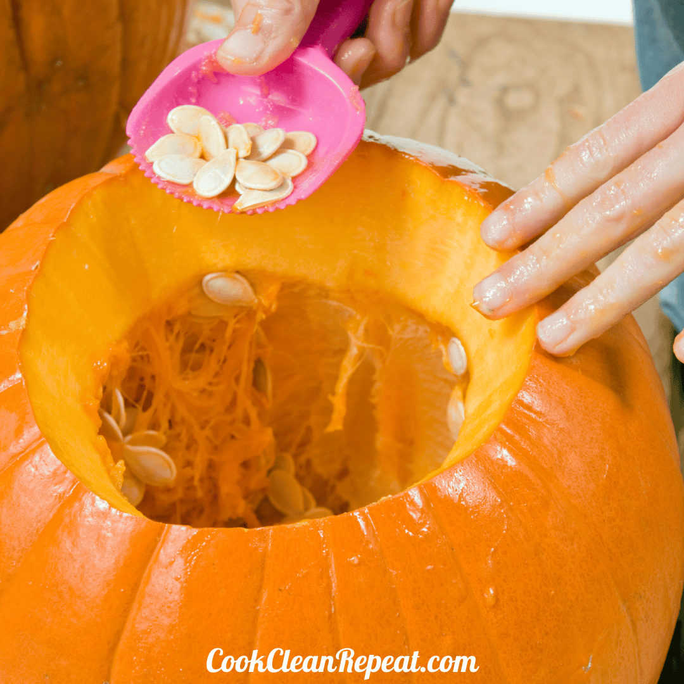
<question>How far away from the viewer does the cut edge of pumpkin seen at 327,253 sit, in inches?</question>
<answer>15.2</answer>
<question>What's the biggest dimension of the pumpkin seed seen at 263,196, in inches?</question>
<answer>0.8</answer>
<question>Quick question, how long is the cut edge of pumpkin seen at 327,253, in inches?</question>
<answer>6.4</answer>
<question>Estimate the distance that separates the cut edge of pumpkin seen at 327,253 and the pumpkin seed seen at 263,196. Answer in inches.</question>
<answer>2.0</answer>
